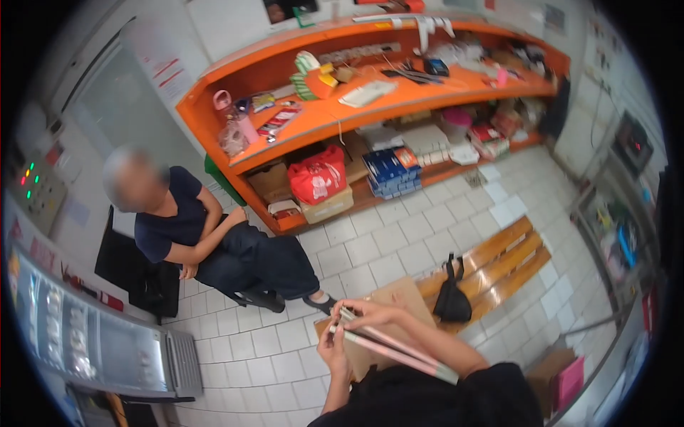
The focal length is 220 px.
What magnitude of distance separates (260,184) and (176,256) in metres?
0.673

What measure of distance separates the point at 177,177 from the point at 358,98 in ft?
2.911

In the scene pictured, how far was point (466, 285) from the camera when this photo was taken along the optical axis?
0.719 metres

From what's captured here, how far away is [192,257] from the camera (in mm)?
718

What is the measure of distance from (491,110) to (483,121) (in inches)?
5.01

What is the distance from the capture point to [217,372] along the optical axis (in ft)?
3.316

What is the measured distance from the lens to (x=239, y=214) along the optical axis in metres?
0.857

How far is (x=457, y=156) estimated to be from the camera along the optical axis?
4.510 ft

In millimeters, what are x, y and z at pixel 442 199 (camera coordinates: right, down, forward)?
(712, -145, 1382)

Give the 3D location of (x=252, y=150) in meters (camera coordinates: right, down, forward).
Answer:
(-0.396, -0.324, 0.920)

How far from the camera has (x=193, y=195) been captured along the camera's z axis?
734 millimetres

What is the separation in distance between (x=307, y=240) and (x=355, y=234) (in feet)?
1.057

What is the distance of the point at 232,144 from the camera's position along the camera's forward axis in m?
0.833

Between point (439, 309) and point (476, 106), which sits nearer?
point (439, 309)

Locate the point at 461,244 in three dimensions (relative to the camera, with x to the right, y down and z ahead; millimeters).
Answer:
(770, 150, 1208)

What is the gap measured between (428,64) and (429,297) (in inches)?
49.96

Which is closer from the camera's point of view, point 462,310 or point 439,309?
point 462,310

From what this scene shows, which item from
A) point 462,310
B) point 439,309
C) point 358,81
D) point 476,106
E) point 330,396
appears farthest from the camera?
point 476,106

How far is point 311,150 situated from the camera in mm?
1285

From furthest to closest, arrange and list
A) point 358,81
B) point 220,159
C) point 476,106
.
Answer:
point 476,106 > point 358,81 > point 220,159

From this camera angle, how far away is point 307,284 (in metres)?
0.918

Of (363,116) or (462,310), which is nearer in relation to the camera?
(462,310)

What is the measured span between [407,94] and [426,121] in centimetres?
60.5
